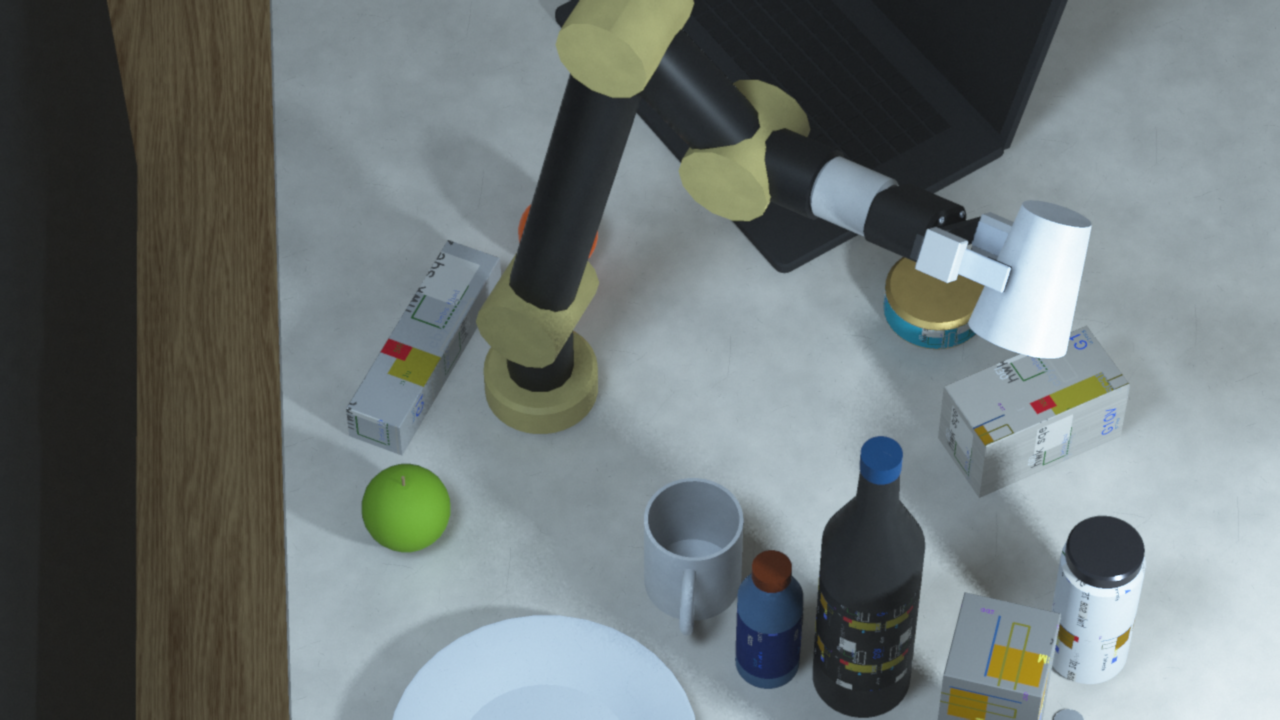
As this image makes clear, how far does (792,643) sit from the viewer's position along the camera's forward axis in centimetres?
269.3

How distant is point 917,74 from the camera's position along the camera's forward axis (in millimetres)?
3087

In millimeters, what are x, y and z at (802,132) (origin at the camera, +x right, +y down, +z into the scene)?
(119, -166, 2594)

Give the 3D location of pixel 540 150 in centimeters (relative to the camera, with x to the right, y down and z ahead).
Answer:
(-8.6, -18.0, 305.3)

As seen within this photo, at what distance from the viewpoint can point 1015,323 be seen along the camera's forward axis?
97.20 inches

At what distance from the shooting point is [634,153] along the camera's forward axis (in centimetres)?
305.1

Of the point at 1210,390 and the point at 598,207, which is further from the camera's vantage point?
the point at 1210,390

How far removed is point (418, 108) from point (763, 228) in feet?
1.081

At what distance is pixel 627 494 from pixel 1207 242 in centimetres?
55.2

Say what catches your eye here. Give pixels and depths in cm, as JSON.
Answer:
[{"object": "mug", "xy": [693, 550], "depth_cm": 280.5}, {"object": "box", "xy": [422, 348], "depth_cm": 287.8}]

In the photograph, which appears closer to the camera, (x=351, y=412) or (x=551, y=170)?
(x=551, y=170)

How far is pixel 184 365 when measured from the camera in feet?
12.821

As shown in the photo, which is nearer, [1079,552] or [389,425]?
[1079,552]

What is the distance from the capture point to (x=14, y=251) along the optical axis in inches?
115.00

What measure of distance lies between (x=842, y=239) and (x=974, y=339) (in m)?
0.146

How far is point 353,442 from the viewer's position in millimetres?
2872

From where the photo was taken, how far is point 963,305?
2.909 meters

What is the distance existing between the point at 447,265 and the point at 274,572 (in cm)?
90.2
